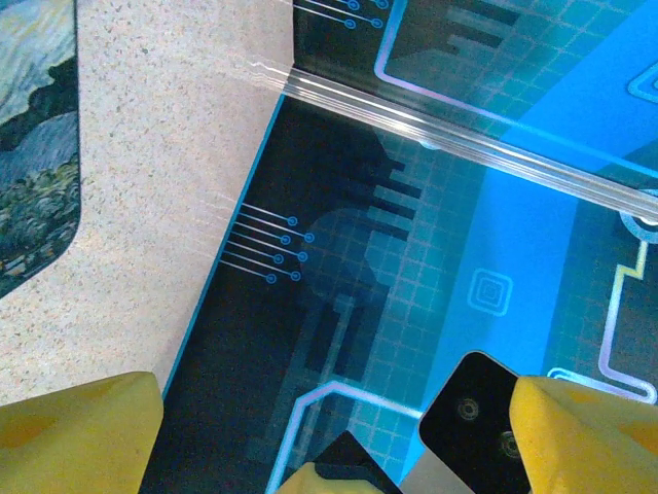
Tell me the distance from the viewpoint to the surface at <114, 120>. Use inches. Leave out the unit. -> 10.3
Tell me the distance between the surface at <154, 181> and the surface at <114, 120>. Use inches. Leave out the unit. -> 3.6
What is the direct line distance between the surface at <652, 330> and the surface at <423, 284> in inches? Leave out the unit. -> 17.5
